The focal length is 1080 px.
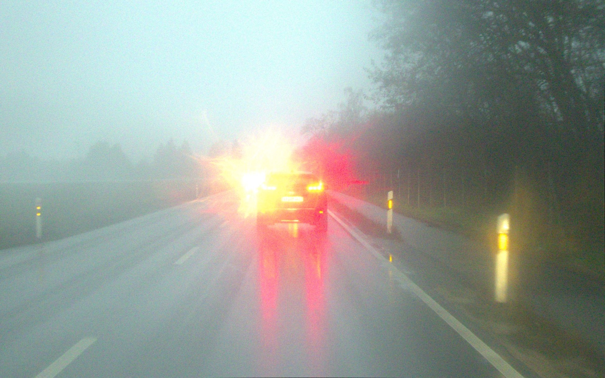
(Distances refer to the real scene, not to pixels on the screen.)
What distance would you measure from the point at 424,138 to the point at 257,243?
116 feet

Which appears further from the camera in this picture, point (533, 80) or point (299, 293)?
point (533, 80)

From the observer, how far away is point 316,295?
25.4 meters

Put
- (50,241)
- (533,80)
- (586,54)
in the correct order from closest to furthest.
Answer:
1. (586,54)
2. (50,241)
3. (533,80)

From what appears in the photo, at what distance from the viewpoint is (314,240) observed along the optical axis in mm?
25533

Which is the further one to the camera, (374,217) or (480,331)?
(374,217)

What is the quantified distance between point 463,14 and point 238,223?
7707mm

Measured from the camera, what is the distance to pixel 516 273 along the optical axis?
12.9 m

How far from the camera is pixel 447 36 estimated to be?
89.9 ft

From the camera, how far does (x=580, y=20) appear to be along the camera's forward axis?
2263 centimetres

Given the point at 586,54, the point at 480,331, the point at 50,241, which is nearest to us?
the point at 480,331

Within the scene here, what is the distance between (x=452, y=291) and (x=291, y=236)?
1247 cm

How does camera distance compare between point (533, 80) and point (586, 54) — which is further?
point (533, 80)

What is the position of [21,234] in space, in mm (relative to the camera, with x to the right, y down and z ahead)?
(-6955, 1213, 26927)

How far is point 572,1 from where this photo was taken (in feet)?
69.7

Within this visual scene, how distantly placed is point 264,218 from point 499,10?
767 centimetres

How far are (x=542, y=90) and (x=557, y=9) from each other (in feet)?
25.8

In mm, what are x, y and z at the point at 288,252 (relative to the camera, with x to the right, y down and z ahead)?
(-290, 1581, 25515)

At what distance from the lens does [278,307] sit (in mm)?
25537

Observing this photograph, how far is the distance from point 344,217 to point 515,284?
12.9 m

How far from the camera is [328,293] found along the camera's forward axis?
25568 mm

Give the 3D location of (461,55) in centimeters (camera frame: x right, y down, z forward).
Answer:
(445, -355, 2986)

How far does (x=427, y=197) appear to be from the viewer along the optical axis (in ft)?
88.6
